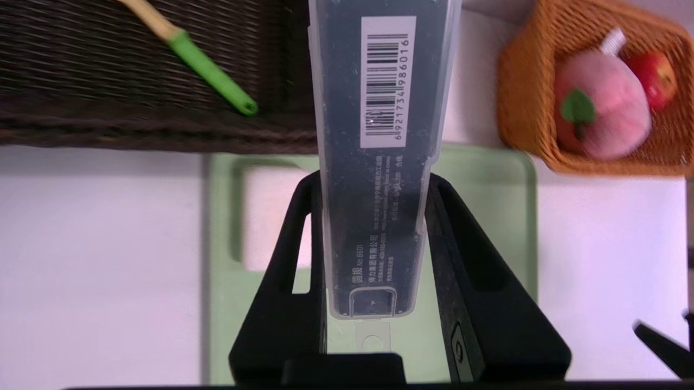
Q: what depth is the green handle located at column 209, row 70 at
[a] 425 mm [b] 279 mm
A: [b]
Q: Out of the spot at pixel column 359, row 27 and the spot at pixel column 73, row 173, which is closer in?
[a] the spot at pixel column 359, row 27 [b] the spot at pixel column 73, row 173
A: [a]
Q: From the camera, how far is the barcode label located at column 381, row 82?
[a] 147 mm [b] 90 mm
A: [b]
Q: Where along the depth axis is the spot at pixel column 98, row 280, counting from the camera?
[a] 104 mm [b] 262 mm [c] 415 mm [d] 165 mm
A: [b]
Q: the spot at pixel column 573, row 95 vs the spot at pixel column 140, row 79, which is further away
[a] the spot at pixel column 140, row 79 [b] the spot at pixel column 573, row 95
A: [b]
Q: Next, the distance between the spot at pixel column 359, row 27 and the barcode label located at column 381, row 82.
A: 15 mm
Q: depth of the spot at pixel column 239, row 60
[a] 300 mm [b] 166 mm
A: [a]
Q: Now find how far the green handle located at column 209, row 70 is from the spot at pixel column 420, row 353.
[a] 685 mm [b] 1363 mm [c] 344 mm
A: [c]
